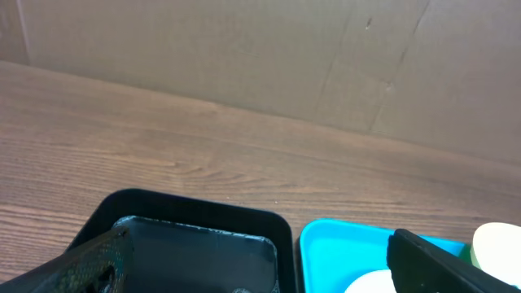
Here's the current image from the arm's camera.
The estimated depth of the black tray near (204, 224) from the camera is 11.3 inches.
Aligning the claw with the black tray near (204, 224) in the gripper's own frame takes 2.4 inches left and 5.1 inches down.
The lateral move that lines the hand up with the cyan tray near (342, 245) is 3.9 inches right.
